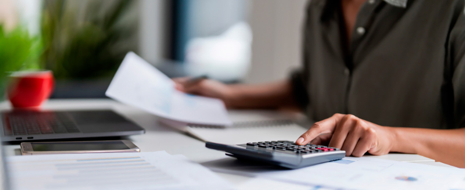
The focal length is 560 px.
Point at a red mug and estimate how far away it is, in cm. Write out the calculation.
Location: (30, 88)
Opposite edges: (8, 96), (54, 79)
Apparent span = √((54 - 8)² + (96 - 79)²) = 49 px
Physical span ≈ 9.1 cm
Depth = focal length · physical span / apparent span = 560 · 9.1 / 49 = 104.0 cm
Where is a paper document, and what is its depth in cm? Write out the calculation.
Location: (162, 95)
Opposite edges: (115, 75), (231, 124)
Apparent span = √((231 - 115)² + (124 - 75)²) = 126 px
Physical span ≈ 21.3 cm
Depth = focal length · physical span / apparent span = 560 · 21.3 / 126 = 94.7 cm
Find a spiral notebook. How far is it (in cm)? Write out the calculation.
Location: (245, 127)
Opposite edges: (162, 121), (307, 129)
Apparent span = √((307 - 162)² + (129 - 121)²) = 145 px
Physical span ≈ 24.2 cm
Depth = focal length · physical span / apparent span = 560 · 24.2 / 145 = 93.5 cm
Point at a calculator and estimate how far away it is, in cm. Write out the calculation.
Location: (280, 153)
Opposite edges: (205, 144), (344, 156)
Apparent span = √((344 - 205)² + (156 - 144)²) = 140 px
Physical span ≈ 16.9 cm
Depth = focal length · physical span / apparent span = 560 · 16.9 / 140 = 67.6 cm
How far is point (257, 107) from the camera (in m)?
1.238
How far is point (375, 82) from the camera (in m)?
1.018
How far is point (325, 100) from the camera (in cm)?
114.8
